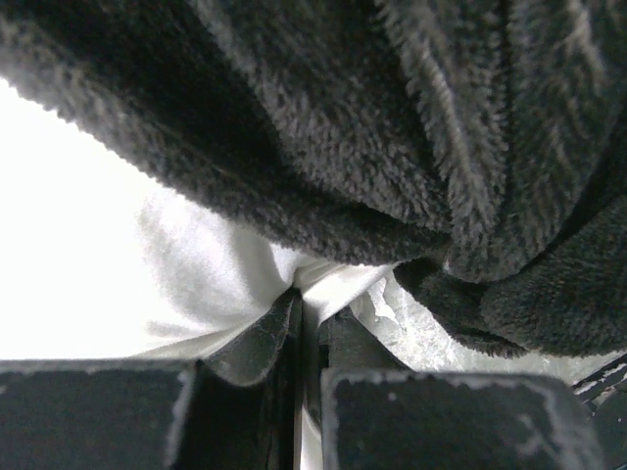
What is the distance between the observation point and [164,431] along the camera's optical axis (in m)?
0.032

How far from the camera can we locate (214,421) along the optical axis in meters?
0.040

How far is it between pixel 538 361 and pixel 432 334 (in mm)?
70

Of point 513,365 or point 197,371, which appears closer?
point 197,371

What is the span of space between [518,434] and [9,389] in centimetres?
3.9

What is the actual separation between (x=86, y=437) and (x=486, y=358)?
280 millimetres

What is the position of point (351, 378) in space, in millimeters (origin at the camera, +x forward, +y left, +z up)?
(34, -3, -12)

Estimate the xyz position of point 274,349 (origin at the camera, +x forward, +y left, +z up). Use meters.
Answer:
(0.084, 0.008, -0.023)

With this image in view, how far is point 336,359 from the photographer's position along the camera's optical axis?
79mm

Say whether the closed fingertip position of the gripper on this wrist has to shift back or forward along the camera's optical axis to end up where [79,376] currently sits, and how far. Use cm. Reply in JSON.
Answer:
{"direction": "back", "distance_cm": 11.5}

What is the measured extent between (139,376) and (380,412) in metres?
0.019

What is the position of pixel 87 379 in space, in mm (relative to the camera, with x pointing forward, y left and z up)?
(35, 18, -12)

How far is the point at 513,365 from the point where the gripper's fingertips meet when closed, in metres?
0.189

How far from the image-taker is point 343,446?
31 mm

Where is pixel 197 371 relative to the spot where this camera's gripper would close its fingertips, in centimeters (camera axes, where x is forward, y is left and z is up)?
(-11.3, 1.1, 0.7)

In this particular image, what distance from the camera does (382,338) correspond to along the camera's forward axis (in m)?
0.283

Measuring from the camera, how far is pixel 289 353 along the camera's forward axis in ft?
0.286

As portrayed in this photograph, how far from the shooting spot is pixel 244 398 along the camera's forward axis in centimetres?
4.4

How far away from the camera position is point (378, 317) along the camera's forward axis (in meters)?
0.281

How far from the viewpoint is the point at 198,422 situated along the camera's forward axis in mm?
36

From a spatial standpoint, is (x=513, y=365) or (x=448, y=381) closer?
(x=448, y=381)

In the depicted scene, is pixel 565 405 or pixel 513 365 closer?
pixel 565 405

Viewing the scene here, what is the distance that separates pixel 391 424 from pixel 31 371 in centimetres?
2.9

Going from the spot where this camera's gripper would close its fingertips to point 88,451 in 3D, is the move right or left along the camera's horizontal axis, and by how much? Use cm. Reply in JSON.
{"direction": "left", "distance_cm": 1.8}
